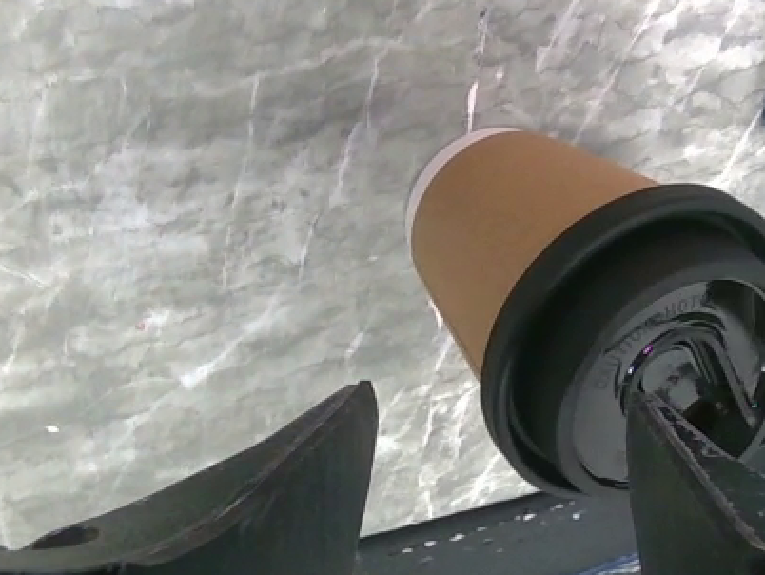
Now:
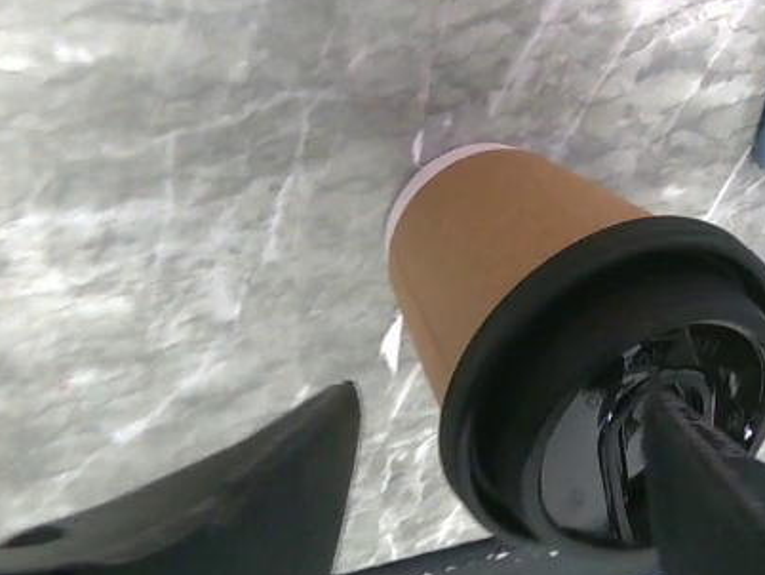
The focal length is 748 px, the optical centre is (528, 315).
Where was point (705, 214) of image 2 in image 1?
[719, 175]
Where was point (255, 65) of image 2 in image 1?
[335, 12]
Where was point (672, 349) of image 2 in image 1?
moved
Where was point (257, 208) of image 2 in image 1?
[328, 152]
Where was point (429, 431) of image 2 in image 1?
[469, 384]
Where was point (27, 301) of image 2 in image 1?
[115, 237]
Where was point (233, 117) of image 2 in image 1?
[312, 61]
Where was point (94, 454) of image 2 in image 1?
[162, 397]
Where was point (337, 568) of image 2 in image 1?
[377, 526]
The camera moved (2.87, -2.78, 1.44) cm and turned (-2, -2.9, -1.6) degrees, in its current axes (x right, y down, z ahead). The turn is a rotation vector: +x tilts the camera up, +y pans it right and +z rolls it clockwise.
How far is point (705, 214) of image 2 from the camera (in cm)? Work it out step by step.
Same point in image 1: (719, 175)
Lens distortion: small
With the camera's turn undone = (719, 175) rotated by (2, 2.9, 1.6) degrees = (766, 152)
Shift in y = 152 - 214 = -62 px
Pixels from centre = 152 - 315 = -163 px
Depth = (focal length * move down - pixels from centre * move ahead) / shift = (748 * (-2.78) - (-163) * 1.44) / (-62) = (-2079.44 - (-234.72)) / (-62) = -1844.72 / (-62) = 29.8 cm
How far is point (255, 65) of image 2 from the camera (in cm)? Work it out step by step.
Same point in image 1: (335, 12)
Lens distortion: small
With the camera's turn undone = (335, 12) rotated by (2, 2.9, 1.6) degrees = (381, -20)
Shift in x = 381 - 255 = 126 px
Pixels from centre = 381 - 528 = -147 px
Depth = (focal length * move right - pixels from centre * move ahead) / shift = (748 * 2.87 - (-147) * 1.44) / 126 = (2146.76 - (-211.68)) / 126 = 2358.44 / 126 = 18.7 cm
